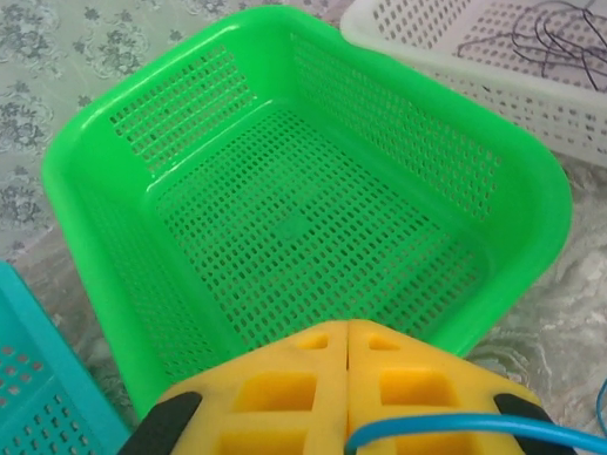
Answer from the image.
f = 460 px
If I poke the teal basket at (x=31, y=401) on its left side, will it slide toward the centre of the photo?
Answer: Yes
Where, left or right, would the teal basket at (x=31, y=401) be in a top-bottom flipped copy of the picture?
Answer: Left
